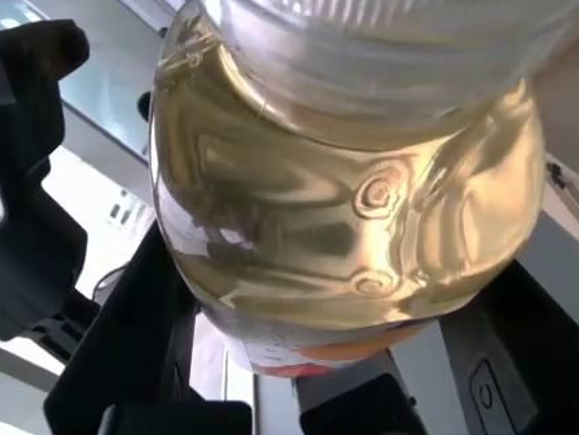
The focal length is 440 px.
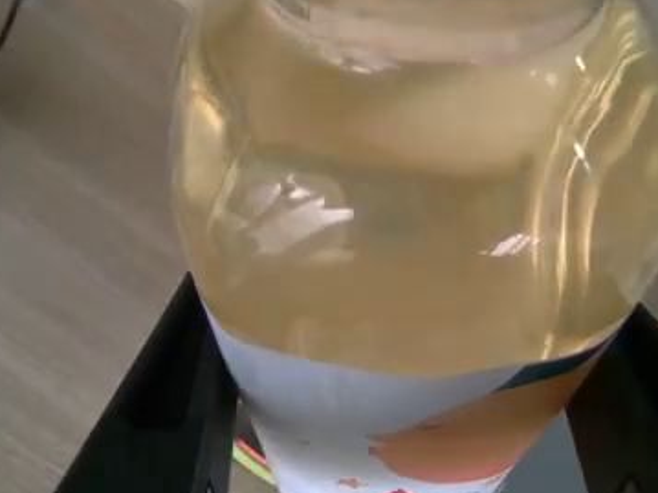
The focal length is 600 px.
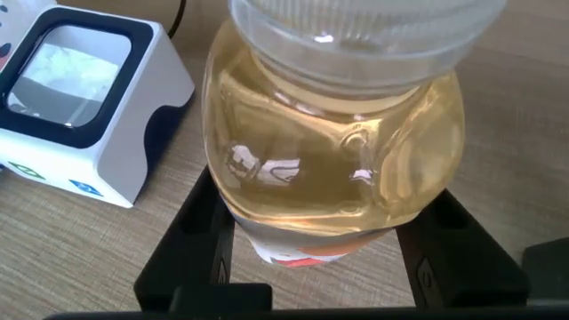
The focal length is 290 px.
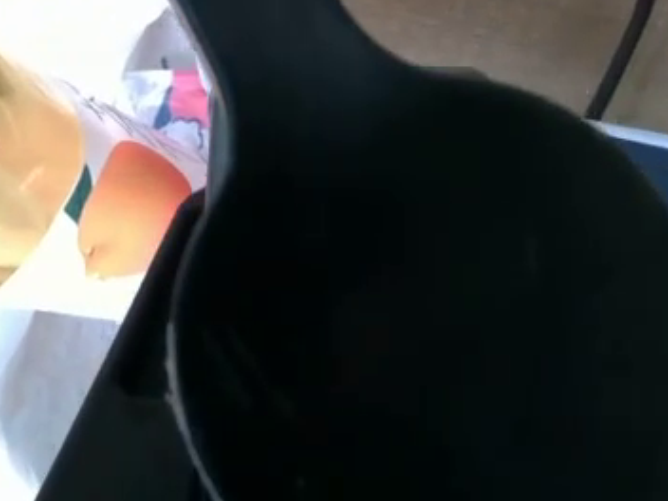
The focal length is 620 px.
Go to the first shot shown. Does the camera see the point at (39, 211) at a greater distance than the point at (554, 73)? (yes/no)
No
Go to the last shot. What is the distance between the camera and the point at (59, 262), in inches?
6.1 inches.
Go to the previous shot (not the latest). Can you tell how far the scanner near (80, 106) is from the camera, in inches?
I'd say 6.5 inches.
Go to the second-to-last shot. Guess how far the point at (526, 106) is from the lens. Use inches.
8.4 inches, roughly.
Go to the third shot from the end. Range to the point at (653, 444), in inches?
2.9 inches.
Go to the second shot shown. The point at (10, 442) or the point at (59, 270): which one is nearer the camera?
Should be the point at (10, 442).
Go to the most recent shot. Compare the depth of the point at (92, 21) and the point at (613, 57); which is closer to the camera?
The point at (613, 57) is nearer the lens.
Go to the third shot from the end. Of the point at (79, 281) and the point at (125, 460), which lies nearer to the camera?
The point at (125, 460) is closest.
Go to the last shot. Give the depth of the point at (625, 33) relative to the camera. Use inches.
It's roughly 8.0 inches from the lens.
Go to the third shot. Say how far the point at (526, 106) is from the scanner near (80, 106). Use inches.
Straight line: 11.9 inches.
